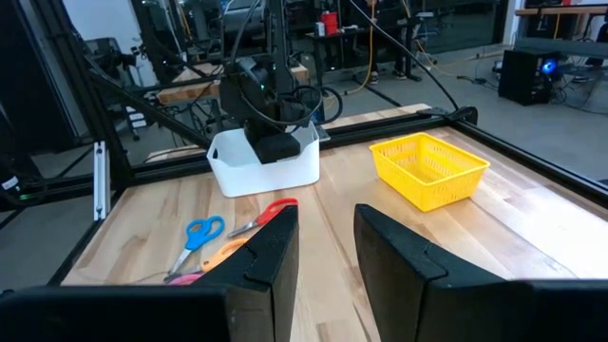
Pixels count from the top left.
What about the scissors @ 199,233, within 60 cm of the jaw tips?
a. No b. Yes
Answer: b
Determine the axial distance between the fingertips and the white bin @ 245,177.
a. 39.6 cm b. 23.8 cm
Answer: a
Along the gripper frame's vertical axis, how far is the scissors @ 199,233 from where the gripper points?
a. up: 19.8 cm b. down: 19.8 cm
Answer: b
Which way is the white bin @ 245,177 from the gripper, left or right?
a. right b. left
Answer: b
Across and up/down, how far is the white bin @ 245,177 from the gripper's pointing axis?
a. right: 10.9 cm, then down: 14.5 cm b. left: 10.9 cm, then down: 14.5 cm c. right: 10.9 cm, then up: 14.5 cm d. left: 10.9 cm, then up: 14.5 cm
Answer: b
